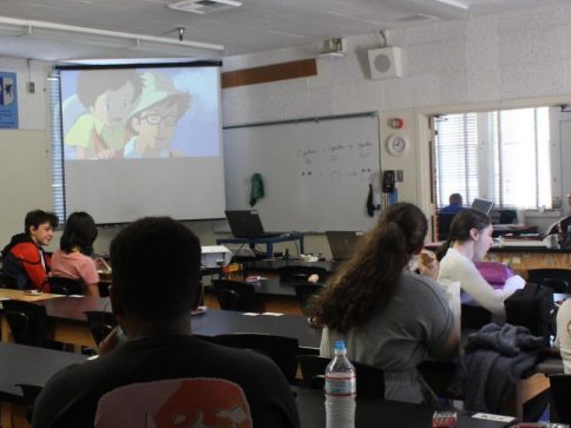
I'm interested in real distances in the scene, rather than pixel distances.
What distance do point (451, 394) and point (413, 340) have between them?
1.42 feet

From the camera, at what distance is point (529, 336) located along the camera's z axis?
3444mm

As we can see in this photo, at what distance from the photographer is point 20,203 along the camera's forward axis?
370 inches

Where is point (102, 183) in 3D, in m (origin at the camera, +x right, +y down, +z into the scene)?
(-2.08, -0.35, 9.67)

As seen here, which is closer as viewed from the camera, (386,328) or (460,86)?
(386,328)

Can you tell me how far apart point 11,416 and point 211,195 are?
722cm

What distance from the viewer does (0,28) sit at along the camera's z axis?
7.28 metres

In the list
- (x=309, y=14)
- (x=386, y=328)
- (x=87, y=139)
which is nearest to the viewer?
(x=386, y=328)

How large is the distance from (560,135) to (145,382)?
10492 millimetres

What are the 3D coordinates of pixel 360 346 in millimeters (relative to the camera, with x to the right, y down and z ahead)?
(264, 470, 3106)

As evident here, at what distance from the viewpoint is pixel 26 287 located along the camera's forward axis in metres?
6.37

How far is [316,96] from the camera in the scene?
32.2ft

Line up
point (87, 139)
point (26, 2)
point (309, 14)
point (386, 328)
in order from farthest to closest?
point (87, 139)
point (309, 14)
point (26, 2)
point (386, 328)

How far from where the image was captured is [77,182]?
9586 millimetres

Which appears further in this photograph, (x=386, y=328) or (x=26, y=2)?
(x=26, y=2)

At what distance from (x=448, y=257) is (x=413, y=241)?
1.01 metres

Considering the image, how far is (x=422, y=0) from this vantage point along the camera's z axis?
7.51 metres

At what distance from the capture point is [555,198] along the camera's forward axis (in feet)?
36.8

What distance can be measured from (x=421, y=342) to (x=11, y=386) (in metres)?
1.46

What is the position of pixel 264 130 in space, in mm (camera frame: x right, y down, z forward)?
(-249, -983, 10229)

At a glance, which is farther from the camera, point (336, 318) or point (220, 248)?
point (220, 248)

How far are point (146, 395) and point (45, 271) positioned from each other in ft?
16.9

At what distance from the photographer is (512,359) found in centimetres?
328
